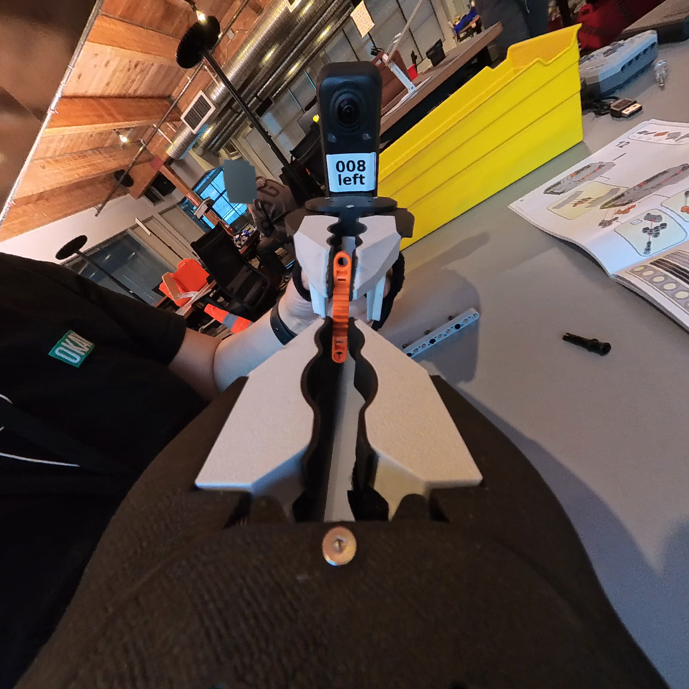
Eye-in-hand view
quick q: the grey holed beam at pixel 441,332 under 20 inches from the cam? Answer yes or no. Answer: Yes.
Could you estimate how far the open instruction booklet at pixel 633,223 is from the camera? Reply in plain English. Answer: Looks like 7.5 inches.
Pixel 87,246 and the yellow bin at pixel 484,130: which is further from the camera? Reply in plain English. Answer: pixel 87,246
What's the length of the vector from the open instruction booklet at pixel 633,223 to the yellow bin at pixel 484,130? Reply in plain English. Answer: Around 8.2 inches, point to point.
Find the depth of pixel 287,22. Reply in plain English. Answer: Somewhere near 185.7 inches.
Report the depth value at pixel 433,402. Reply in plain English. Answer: Around 3.3 inches.
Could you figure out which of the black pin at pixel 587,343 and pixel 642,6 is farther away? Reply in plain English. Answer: Pixel 642,6 is farther.
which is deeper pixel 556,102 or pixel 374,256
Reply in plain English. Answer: Pixel 556,102 is further.
